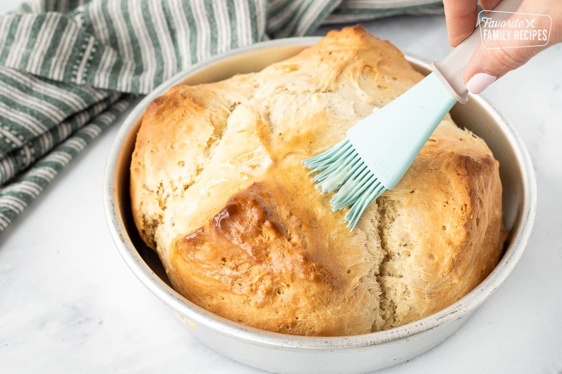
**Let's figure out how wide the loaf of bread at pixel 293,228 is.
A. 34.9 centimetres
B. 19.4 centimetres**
B

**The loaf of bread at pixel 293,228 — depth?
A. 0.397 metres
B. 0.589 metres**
A

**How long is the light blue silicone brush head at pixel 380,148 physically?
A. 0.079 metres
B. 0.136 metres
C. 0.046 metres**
A

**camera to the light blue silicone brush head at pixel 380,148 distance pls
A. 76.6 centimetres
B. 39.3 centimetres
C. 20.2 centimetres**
B

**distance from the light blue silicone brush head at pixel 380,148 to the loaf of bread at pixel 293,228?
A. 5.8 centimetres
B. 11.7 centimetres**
A

